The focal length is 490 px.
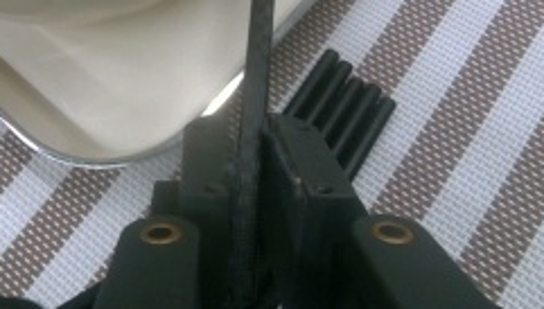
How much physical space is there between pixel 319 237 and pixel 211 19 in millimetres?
83

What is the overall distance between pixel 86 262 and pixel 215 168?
55mm

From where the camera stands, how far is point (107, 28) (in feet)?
0.442

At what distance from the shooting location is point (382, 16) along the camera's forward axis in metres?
0.143

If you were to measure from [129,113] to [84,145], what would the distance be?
1.5 centimetres

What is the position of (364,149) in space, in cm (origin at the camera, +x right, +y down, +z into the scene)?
(2.3, -0.1, 12.9)

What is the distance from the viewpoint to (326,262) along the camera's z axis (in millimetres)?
78

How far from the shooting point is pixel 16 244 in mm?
120

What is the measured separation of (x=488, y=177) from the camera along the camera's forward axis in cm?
13.2

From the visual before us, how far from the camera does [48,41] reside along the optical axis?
13.2cm

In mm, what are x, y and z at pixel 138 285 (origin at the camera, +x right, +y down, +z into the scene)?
(-16, 16, 59)

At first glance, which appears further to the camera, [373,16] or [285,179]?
[373,16]

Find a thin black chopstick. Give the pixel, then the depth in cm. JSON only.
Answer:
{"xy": [265, 19], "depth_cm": 11.2}

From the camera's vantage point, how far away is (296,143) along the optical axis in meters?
0.092

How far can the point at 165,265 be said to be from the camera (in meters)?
0.063

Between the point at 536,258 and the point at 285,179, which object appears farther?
the point at 536,258

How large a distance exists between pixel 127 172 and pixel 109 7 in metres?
0.043

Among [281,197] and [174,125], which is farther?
[174,125]
